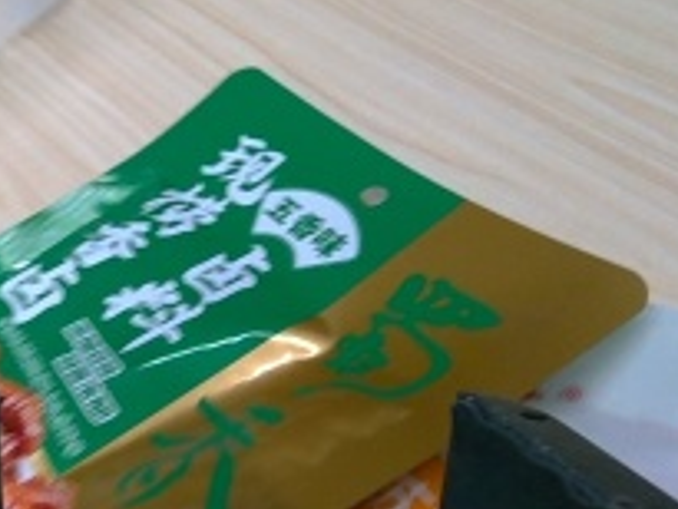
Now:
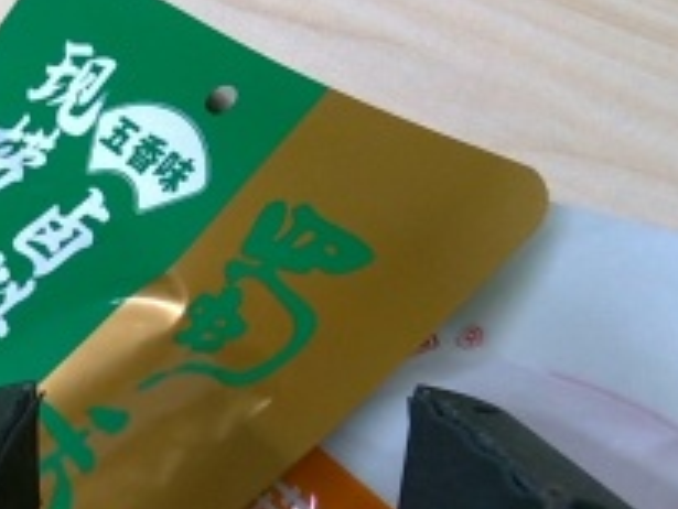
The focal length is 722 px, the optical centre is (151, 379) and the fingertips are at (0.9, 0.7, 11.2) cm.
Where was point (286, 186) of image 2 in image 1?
[426, 264]
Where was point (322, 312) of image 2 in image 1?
[455, 356]
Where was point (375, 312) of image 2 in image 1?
[500, 359]
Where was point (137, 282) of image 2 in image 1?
[294, 318]
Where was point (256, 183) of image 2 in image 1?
[400, 259]
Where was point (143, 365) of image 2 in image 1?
[297, 378]
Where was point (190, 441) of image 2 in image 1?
[342, 434]
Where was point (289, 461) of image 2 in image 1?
[416, 461]
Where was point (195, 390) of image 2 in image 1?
[344, 400]
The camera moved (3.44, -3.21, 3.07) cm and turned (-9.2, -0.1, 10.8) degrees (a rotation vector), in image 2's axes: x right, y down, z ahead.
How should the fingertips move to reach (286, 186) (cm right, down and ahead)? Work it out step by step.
Match in image 1: (426, 264)
Lens distortion: small
Corrected for the turn = (426, 264) rotated by (9.2, 0.1, -10.8) degrees = (401, 88)
Parallax in x = 401 - 286 = 115 px
Pixels from centre = 401 - 151 = 250 px
Depth = (focal length · move right - pixels from centre · move ahead) / parallax = (722 · 3.44 - 250 · 3.07) / 115 = (2483.68 - 767.5) / 115 = 1716.18 / 115 = 14.9 cm
Right of the camera = (x - centre x) · depth / focal length = (286 - 151) · 14.9 / 722 = 2.8 cm
Down from the camera = (y - centre y) · depth / focal length = (186 - 379) · 14.9 / 722 = -4.0 cm
Offset = (right, down, depth) - fingertips = (2.8, -4.0, 14.9) - (0.9, 0.7, 11.2) = (1.9, -4.7, 3.7) cm
Is that point where the fingertips would close? no
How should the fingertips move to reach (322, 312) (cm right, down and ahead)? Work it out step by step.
Match in image 1: (455, 356)
Lens distortion: small
Corrected for the turn = (455, 356) rotated by (9.2, 0.1, -10.8) degrees = (443, 180)
Parallax in y = 180 - 312 = -132 px
Pixels from centre = 180 - 379 = -199 px
Depth = (focal length · move down - pixels from centre · move ahead) / parallax = (722 · (-3.21) - (-199) · 3.07) / (-132) = (-2317.62 - (-610.93)) / (-132) = -1706.69 / (-132) = 12.9 cm
Right of the camera = (x - centre x) · depth / focal length = (322 - 151) · 12.9 / 722 = 3.1 cm
Down from the camera = (y - centre y) · depth / focal length = (312 - 379) · 12.9 / 722 = -1.2 cm
Offset = (right, down, depth) - fingertips = (3.1, -1.2, 12.9) - (0.9, 0.7, 11.2) = (2.2, -1.9, 1.7) cm
Is that point where the fingertips would close? no
